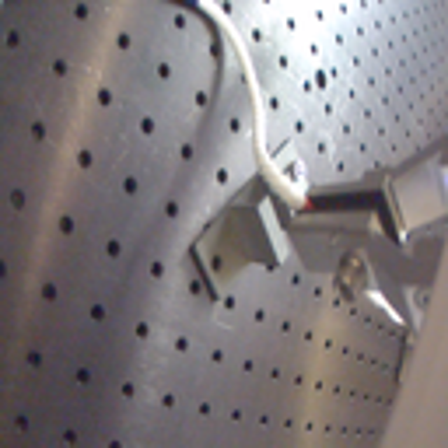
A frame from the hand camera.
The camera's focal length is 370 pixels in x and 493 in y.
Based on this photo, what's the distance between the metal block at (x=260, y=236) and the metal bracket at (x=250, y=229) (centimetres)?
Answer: 0.8cm
